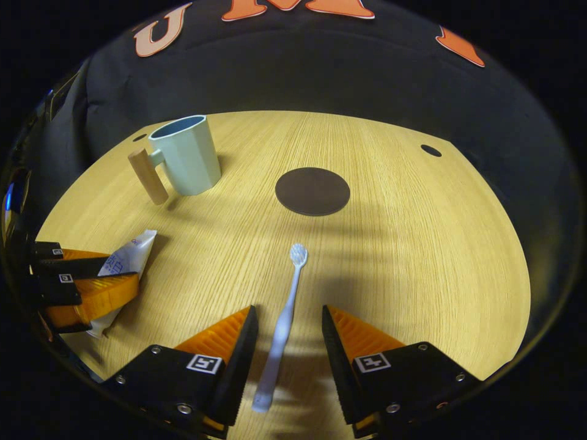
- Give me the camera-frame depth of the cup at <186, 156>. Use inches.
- The depth is 7.4in.
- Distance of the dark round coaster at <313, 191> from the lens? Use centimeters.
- Estimated at 23.7cm.
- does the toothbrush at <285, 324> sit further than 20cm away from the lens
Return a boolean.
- False
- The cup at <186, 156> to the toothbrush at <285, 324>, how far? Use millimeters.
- roughly 216mm
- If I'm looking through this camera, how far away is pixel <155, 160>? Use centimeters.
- It's 16.5cm away.
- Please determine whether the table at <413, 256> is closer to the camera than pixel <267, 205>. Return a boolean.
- True
